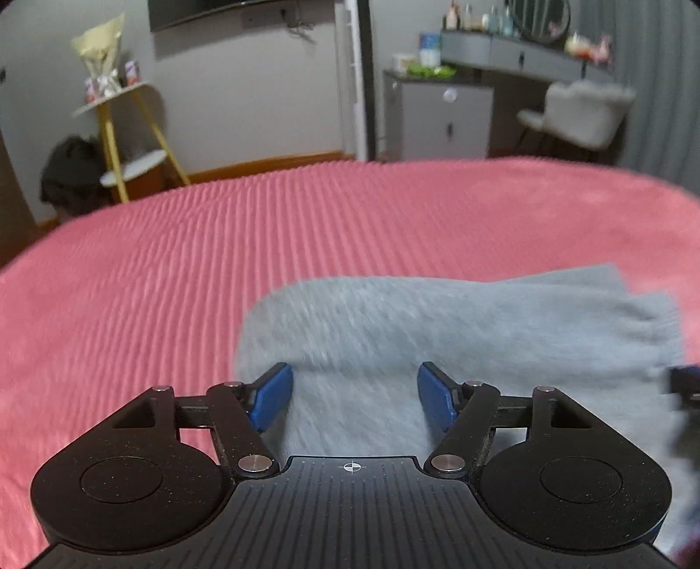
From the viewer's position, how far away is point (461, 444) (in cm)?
6.8

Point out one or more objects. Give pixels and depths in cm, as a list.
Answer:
- pink bedspread [175, 263]: 32.5 cm

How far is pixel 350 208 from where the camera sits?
0.38 meters

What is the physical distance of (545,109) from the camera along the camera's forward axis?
1.08m

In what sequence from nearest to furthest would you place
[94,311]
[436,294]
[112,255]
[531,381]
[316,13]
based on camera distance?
[531,381], [436,294], [94,311], [112,255], [316,13]

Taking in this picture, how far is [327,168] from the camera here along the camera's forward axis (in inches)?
18.65

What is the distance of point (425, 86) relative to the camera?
1.14 metres

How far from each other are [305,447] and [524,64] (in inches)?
62.40

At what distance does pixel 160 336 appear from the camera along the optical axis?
0.26 meters

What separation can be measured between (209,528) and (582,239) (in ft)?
1.41

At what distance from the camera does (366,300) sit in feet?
0.65

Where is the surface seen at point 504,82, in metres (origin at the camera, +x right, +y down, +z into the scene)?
(0.691, -0.920, 1.138)

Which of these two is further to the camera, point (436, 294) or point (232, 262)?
point (232, 262)

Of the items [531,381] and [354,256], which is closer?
[531,381]

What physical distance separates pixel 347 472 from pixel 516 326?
0.16m

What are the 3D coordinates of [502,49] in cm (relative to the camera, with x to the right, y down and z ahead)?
(64.1, -100.6, 99.7)

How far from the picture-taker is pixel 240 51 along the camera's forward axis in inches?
49.62

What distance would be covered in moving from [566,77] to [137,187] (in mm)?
2221
